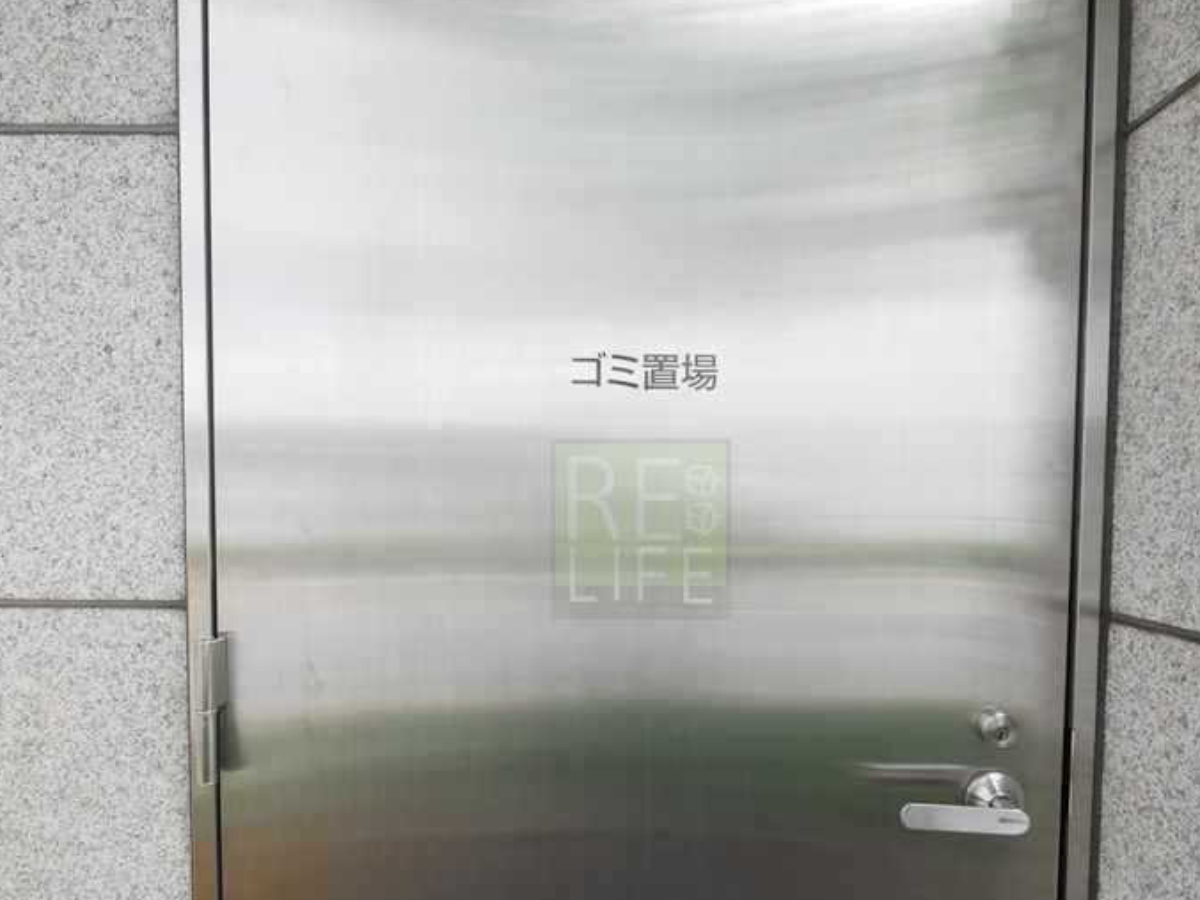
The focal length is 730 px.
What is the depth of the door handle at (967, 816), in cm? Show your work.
Edges: (862, 776), (1018, 784)
True size: about 14.8 cm
Size in the image = sqrt((1018 - 862)^2 + (784 - 776)^2) = 156 px
Distance from the camera = focal length * true size / size in the image = 730 * 14.8 / 156 = 69.3 cm
